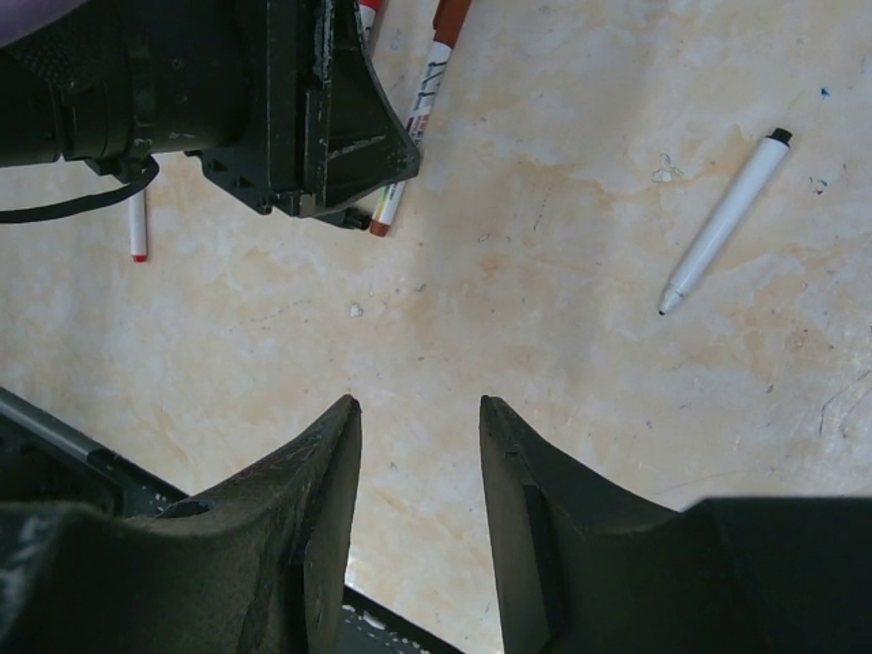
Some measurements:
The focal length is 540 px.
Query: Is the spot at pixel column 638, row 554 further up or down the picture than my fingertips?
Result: Down.
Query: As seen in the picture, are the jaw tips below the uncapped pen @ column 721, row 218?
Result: Yes.
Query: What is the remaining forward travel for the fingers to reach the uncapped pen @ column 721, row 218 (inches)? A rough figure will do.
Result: 4 in.
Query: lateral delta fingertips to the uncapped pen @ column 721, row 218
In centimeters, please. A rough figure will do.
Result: 12 cm to the right.
